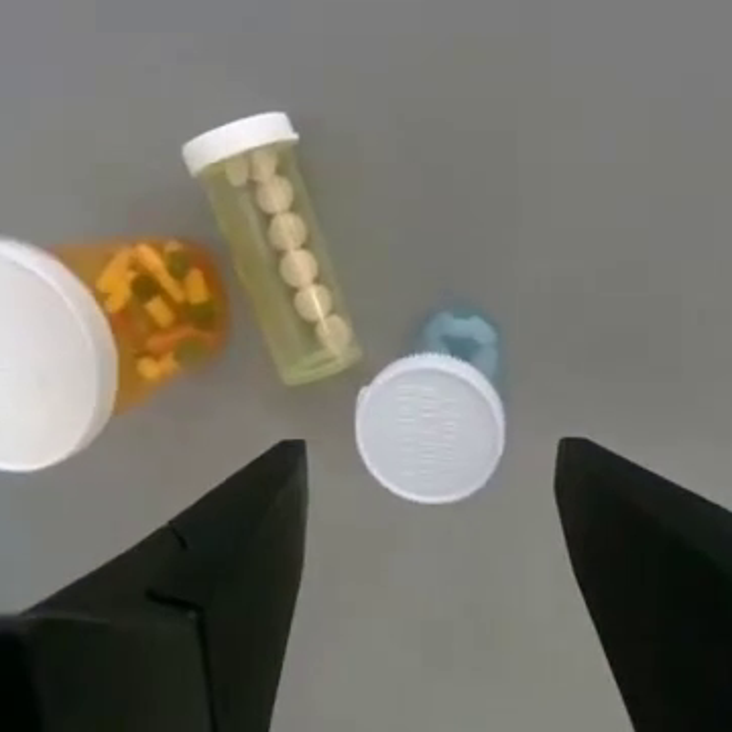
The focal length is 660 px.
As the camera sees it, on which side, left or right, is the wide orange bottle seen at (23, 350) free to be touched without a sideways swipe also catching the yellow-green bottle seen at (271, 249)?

left

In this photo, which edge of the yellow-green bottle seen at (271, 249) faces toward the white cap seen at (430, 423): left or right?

right

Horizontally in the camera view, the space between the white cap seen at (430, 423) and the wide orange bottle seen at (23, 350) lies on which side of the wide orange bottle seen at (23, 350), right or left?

right

